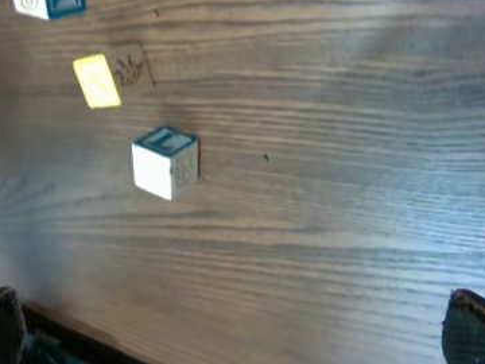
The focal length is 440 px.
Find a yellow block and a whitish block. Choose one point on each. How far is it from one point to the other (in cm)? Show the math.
Yellow block: at (92, 66), depth ≈ 25.4 cm
Whitish block: at (167, 147), depth ≈ 26.3 cm
Offset across the image ≈ 6.3 cm
Depth offset = 26.3 - 25.4 = 0.9 cm
Straight-line distance = √(offset across the image² + depth offset²) = √(6.3² + 0.9²) = 6.4 cm
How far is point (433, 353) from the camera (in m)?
0.25
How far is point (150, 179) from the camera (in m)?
0.27
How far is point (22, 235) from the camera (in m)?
0.47
